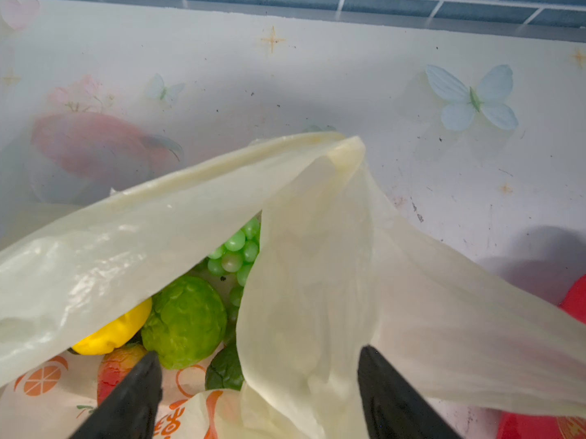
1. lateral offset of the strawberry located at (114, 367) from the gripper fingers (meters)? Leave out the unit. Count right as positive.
-0.119
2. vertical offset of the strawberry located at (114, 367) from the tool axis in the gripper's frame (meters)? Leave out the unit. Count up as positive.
-0.134
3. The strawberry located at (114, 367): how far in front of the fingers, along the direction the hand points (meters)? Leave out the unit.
0.087
